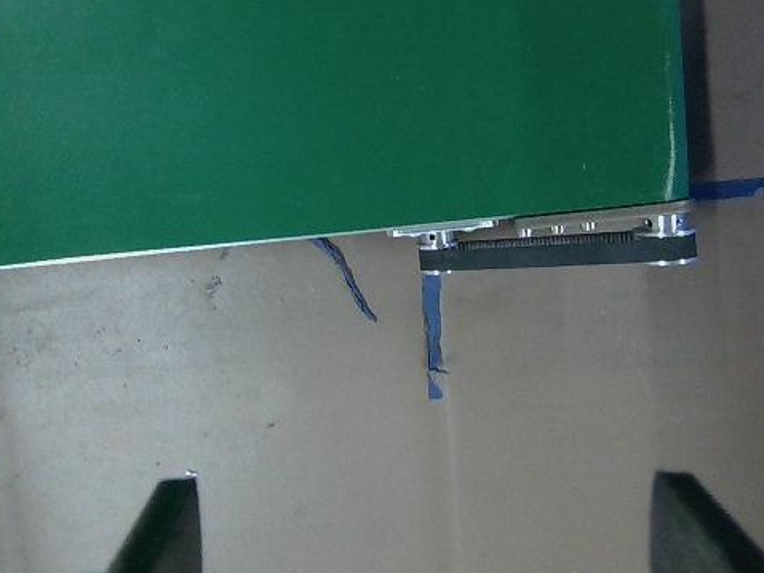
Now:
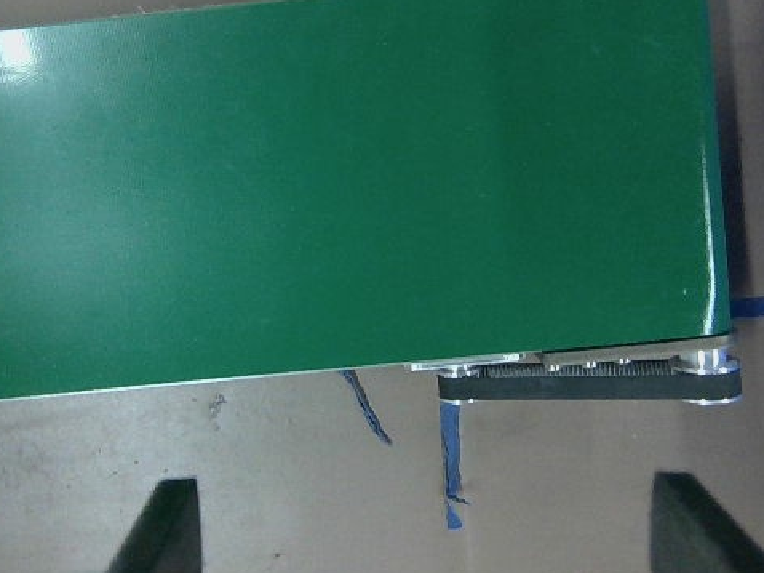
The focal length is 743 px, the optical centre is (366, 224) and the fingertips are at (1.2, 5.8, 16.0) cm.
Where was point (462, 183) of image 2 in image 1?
[439, 56]
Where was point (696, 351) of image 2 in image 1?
[656, 216]
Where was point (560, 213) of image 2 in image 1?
[531, 85]
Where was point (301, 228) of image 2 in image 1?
[285, 100]
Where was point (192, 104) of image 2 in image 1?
out of view
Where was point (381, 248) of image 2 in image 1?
[362, 120]
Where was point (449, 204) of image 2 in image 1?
[427, 76]
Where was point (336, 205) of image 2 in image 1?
[318, 78]
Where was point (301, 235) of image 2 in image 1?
[285, 107]
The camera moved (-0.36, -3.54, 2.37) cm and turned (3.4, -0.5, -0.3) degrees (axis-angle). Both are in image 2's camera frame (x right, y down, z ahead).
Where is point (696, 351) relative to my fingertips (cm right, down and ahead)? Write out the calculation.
In image 1: (656, 216)
Lens distortion: small
Corrected for the turn = (656, 216) rotated by (-3.4, 0.5, 0.3) degrees = (664, 262)
Disparity in y = 262 − 351 = -89 px
Pixels from centre = 262 − 224 = 38 px
Depth = (focal length × move down − pixels from centre × move ahead) / disparity = (743 × (-3.54) − 38 × 2.37) / (-89) = (-2630.22 − 90.06) / (-89) = -2720.28 / (-89) = 30.6 cm
Right of the camera = (x − centre x) × depth / focal length = (696 − 366) × 30.6 / 743 = 13.6 cm
Down from the camera = (y − centre y) × depth / focal length = (351 − 224) × 30.6 / 743 = 5.2 cm
From the fingertips = (right, down, depth) − fingertips = (13.6, 5.2, 30.6) − (1.2, 5.8, 16.0) = (12.4, -0.6, 14.6) cm
If I closed now, would that point be between the fingertips? no
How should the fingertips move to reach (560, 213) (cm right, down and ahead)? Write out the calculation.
In image 1: (531, 85)
Lens distortion: small
Corrected for the turn = (531, 85) rotated by (-3.4, 0.5, 0.3) degrees = (537, 131)
Disparity in y = 131 − 213 = -82 px
Pixels from centre = 131 − 224 = -93 px
Depth = (focal length × move down − pixels from centre × move ahead) / disparity = (743 × (-3.54) − (-93) × 2.37) / (-82) = (-2630.22 − (-220.41)) / (-82) = -2409.81 / (-82) = 29.4 cm
Right of the camera = (x − centre x) × depth / focal length = (560 − 366) × 29.4 / 743 = 7.7 cm
Down from the camera = (y − centre y) × depth / focal length = (213 − 224) × 29.4 / 743 = -0.4 cm
From the fingertips = (right, down, depth) − fingertips = (7.7, -0.4, 29.4) − (1.2, 5.8, 16.0) = (6.5, -6.2, 13.4) cm
If I closed now, would that point be between the fingertips? no
